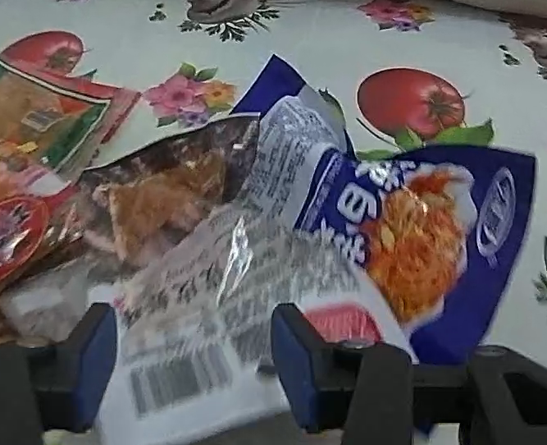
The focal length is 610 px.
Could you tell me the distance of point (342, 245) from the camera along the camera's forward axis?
252 mm

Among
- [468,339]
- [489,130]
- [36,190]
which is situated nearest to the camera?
[468,339]

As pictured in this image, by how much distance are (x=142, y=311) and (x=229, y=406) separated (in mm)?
66

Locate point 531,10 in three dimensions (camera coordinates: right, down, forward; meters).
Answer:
(0.203, -0.157, 0.418)

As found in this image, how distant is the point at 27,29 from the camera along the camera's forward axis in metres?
0.422

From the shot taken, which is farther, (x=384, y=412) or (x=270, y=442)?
(x=270, y=442)

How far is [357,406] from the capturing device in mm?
80

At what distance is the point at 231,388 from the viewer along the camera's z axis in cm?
19.1

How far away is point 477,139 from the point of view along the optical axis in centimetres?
34.5

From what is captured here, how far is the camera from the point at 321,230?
258 mm

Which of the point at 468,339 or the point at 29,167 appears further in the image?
the point at 29,167

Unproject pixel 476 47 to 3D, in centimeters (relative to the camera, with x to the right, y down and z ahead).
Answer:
(14.6, -12.0, 40.3)

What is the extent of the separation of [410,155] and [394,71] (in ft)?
0.466

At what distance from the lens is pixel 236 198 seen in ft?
0.874

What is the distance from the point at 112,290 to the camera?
0.252 meters

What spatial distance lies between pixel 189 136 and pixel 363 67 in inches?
5.93

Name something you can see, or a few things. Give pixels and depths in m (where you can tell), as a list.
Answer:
- blue noodle packet (422,231): 0.250 m
- clear barcode packet (198,318)

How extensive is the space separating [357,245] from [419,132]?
124 mm
